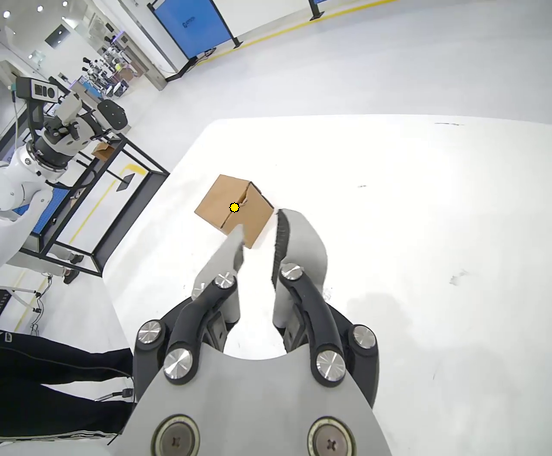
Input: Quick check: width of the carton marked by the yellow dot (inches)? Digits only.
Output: 4.4
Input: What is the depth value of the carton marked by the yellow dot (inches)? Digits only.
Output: 12.1
